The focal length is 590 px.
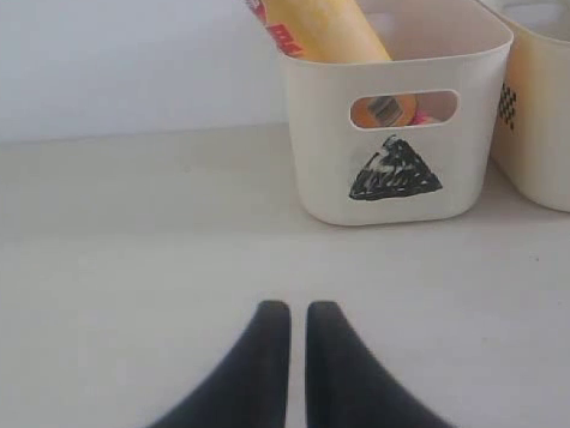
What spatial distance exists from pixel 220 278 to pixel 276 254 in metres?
0.05

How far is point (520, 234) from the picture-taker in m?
0.45

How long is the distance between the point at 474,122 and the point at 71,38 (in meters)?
0.42

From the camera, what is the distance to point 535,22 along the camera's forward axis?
609mm

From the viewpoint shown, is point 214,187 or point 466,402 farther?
point 214,187

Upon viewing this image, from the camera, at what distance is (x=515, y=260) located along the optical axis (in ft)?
1.39

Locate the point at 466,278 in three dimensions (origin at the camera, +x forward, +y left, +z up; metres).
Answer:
(0.412, -0.127, -0.045)

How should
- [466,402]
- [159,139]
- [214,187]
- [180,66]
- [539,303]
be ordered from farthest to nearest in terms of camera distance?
[159,139] → [180,66] → [214,187] → [539,303] → [466,402]

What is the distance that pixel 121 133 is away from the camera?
2.235 feet

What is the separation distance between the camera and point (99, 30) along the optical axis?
614 millimetres

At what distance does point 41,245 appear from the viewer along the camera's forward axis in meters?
0.51

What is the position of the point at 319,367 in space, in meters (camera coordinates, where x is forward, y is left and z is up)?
(0.089, -0.005, -0.023)

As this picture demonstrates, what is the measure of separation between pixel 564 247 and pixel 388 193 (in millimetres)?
134

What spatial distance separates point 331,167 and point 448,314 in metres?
0.14

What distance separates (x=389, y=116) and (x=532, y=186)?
0.14 m

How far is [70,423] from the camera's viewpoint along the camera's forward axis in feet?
1.11

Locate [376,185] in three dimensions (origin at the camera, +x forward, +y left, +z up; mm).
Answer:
(444, -69, 22)

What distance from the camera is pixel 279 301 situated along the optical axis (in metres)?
0.41

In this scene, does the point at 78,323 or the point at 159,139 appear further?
the point at 159,139

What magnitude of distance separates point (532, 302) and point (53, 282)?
13.63 inches

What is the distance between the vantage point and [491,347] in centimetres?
35.4

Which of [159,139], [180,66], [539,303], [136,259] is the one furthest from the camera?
[159,139]
